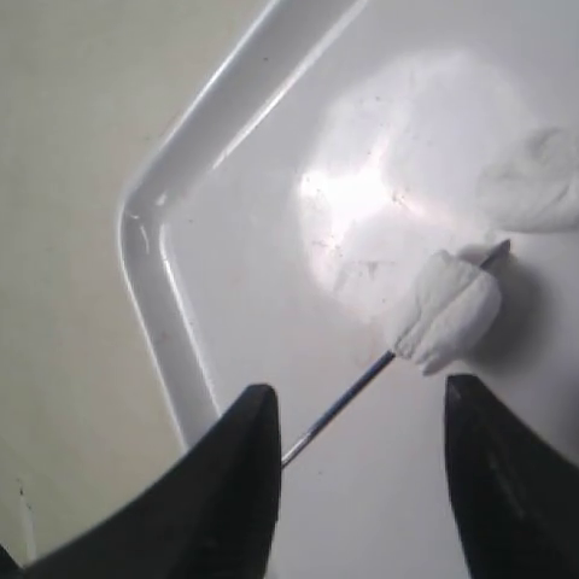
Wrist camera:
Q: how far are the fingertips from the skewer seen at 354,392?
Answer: 54 millimeters
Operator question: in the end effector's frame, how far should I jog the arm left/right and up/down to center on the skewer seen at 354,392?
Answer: left 1 millimeter, down 22 millimeters
